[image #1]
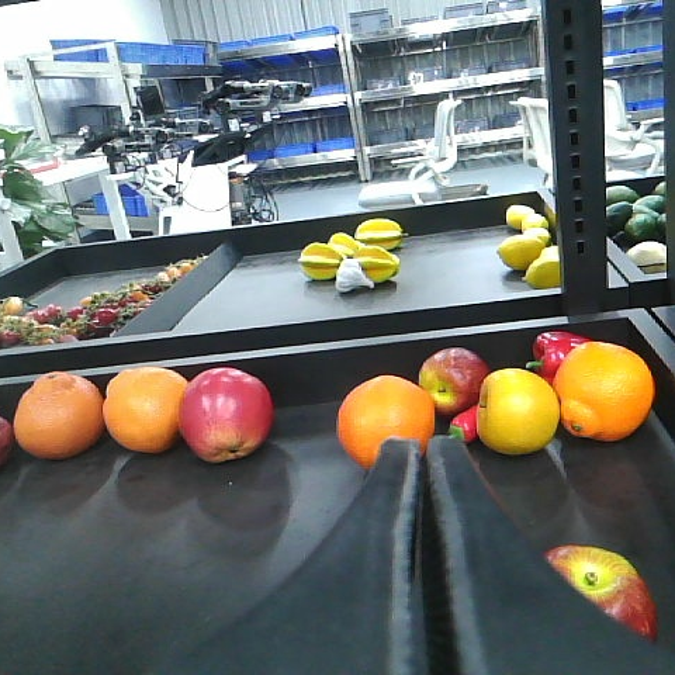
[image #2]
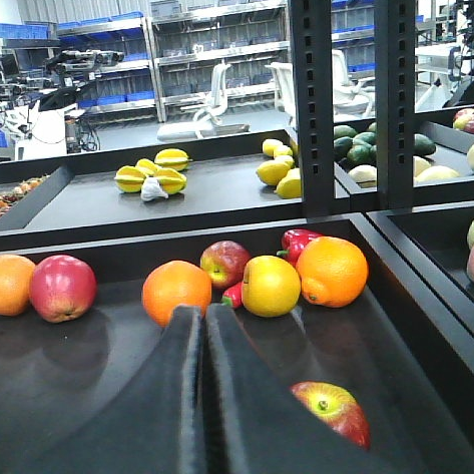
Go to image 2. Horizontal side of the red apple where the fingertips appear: left
